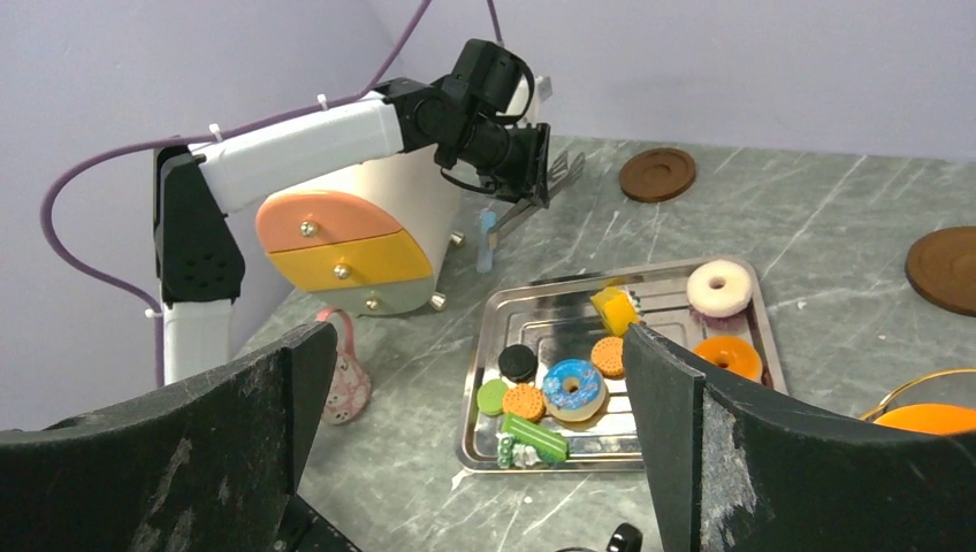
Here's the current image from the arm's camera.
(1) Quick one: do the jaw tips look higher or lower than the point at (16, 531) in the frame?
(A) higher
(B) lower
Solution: (A) higher
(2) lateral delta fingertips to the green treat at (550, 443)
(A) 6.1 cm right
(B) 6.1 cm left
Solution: (A) 6.1 cm right
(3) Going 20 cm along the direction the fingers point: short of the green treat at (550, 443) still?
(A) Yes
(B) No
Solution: (B) No
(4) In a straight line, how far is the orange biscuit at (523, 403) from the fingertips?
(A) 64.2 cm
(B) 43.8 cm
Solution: (B) 43.8 cm
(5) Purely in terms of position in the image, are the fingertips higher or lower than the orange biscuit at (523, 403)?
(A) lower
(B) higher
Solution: (B) higher
